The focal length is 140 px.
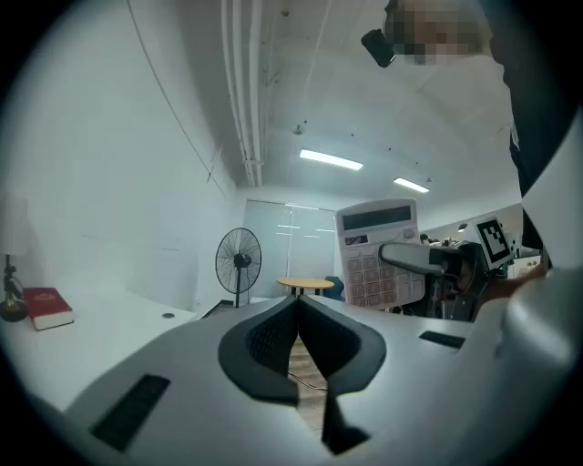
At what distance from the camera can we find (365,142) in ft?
8.175

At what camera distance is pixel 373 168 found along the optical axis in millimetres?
3172

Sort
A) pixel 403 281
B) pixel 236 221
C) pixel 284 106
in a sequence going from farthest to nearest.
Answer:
pixel 236 221
pixel 284 106
pixel 403 281

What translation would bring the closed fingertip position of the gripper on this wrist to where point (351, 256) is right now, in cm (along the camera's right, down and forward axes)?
(8.0, -1.6, 8.7)

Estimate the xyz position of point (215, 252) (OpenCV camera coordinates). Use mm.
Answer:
(-1310, 359, 2150)

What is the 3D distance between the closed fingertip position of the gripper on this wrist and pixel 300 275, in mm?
2910

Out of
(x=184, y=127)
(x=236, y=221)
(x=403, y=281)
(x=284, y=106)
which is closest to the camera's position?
(x=403, y=281)

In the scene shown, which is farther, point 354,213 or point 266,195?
point 266,195

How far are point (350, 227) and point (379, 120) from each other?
3144 millimetres

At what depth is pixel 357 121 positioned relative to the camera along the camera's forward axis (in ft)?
6.754

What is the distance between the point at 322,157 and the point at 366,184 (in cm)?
224.0

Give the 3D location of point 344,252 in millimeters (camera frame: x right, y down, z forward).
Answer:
(80, 32, 202)

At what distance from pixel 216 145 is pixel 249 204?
1.492 metres

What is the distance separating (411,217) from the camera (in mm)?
166

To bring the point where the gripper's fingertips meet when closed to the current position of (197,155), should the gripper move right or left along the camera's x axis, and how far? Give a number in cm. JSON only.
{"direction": "left", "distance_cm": 107.4}

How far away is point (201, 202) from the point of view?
156.1cm

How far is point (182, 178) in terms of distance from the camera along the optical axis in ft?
3.601

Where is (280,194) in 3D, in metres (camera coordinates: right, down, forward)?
(-0.292, -0.877, 3.160)

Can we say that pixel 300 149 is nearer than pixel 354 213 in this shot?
No

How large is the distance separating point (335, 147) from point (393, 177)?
2.043 m

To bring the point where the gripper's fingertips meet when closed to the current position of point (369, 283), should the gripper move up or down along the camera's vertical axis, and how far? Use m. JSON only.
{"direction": "down", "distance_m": 0.025}

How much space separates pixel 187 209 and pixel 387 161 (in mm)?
4193

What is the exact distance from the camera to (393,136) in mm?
2168

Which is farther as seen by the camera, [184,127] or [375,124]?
[375,124]

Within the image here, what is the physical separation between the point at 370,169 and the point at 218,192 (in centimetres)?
362.6

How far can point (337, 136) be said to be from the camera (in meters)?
2.448

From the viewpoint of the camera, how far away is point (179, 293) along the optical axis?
1167mm
